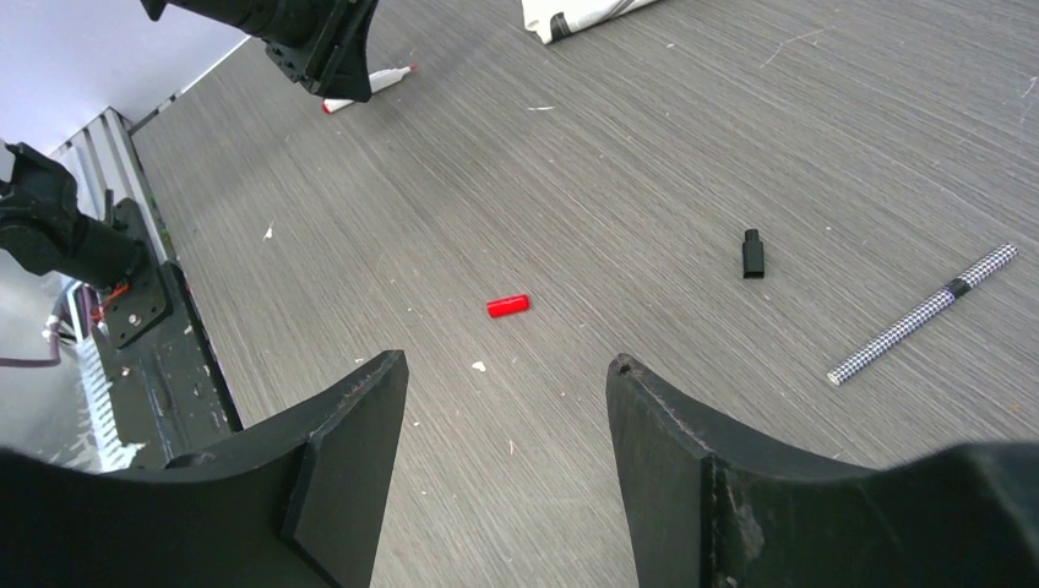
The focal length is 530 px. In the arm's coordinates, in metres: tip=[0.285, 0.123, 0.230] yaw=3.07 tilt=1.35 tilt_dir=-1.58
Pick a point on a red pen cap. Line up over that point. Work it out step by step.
Red pen cap: at (510, 305)
Where the gripper would land: (602, 476)
Offset right in the image ≈ -0.058 m
Offset up in the image ≈ 0.124 m
Image right, in the arm's axes = (cos(yaw), sin(yaw)) = (cos(3.07), sin(3.07)) = (-0.997, 0.072)
Image up, in the arm's axes = (-sin(yaw), cos(yaw)) = (-0.072, -0.997)
Move = offset right × image right + offset up × image up = -0.058 × (-0.997, 0.072) + 0.124 × (-0.072, -0.997) = (0.049, -0.128) m
Target = tip + move = (0.285, 0.123) + (0.049, -0.128) = (0.334, -0.005) m
Length of the move = √(0.049² + (-0.128)²) = 0.137 m
Lined up before moving (within 0.02 m)? 0.137 ≥ 0.02, so no
